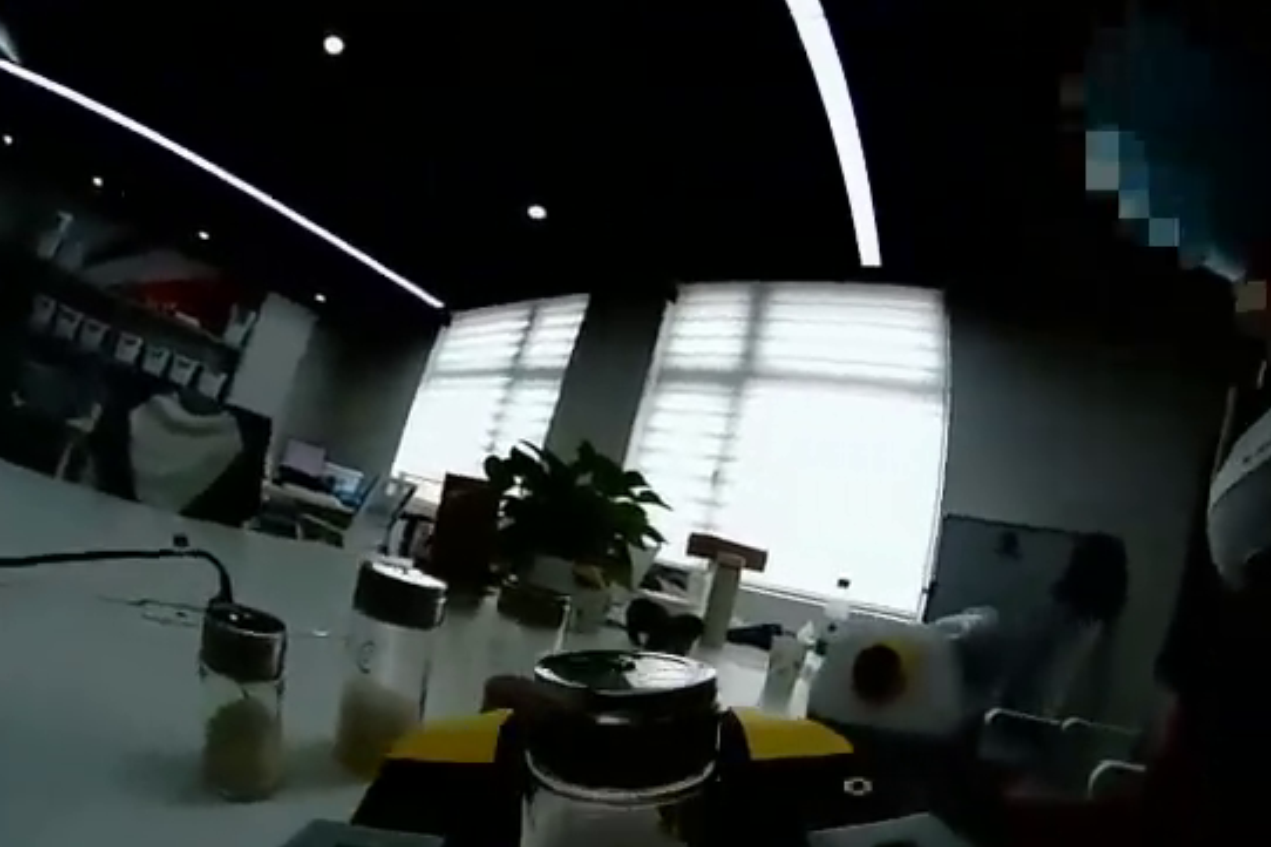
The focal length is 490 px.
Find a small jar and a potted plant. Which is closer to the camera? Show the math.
Small jar: pixel (399, 599), depth ≈ 24.1 cm
Potted plant: pixel (575, 524), depth ≈ 96.5 cm
Compare the depths: 24.1 < 96.5
Closer: small jar
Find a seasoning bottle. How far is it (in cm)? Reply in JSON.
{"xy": [622, 751], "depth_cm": 9.3}
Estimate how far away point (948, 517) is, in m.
1.728
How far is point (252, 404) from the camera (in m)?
3.745
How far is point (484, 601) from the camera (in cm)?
97.0
